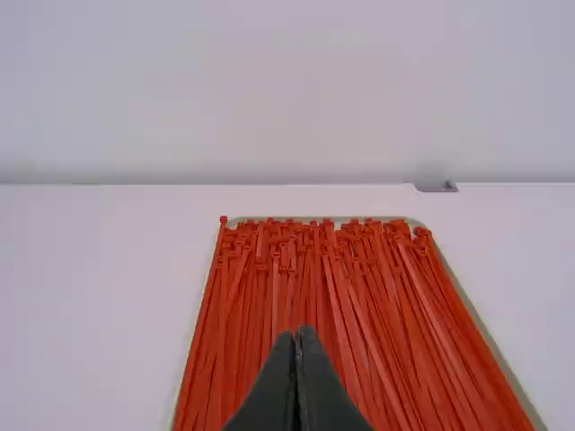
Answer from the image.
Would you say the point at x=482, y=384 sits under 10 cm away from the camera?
no
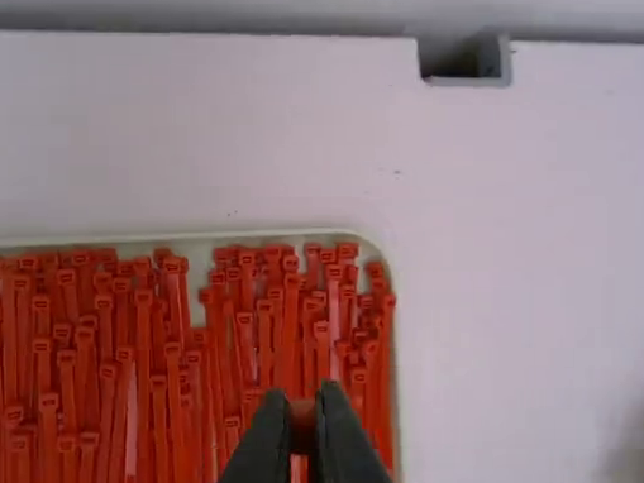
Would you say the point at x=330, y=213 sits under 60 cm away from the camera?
yes
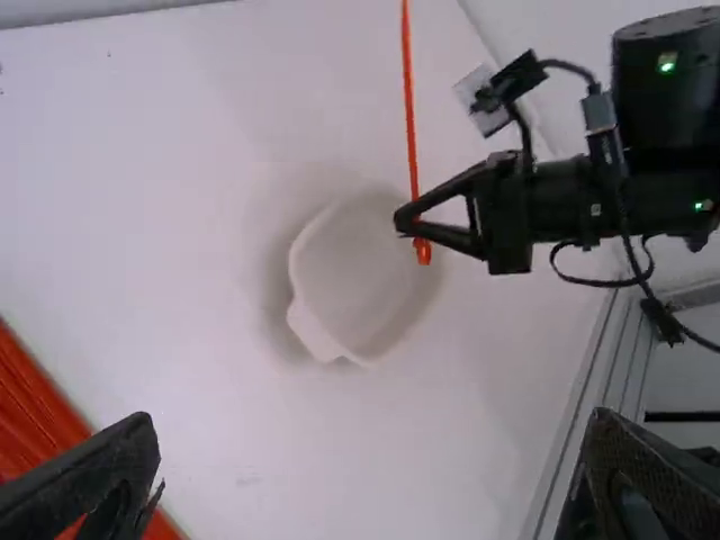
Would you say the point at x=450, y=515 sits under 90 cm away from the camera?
yes
